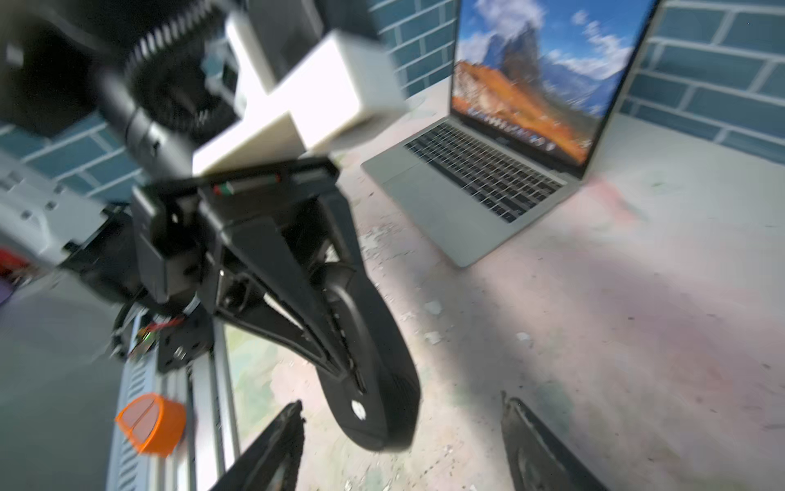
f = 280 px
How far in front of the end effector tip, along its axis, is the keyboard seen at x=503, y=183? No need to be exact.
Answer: about 36 centimeters
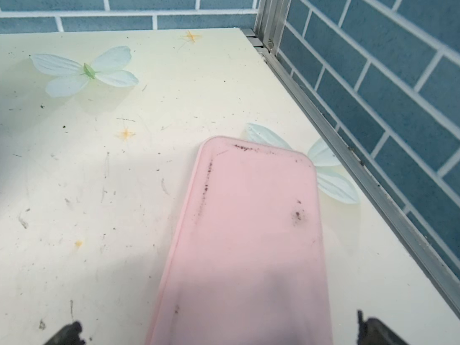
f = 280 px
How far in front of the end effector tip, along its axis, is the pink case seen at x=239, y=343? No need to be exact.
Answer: about 2 centimeters
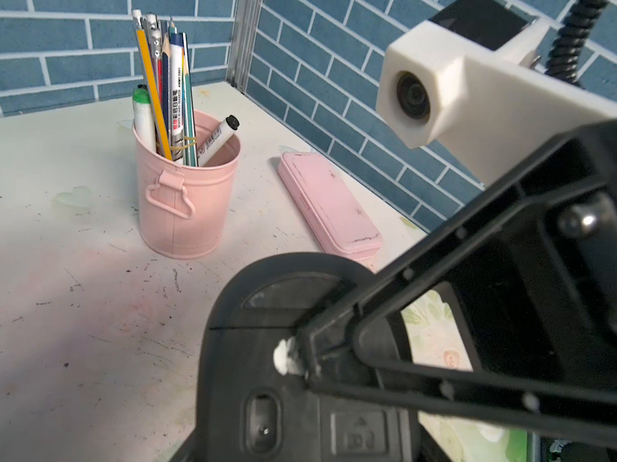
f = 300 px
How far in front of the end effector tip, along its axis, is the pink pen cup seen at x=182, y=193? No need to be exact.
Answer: about 20 centimeters
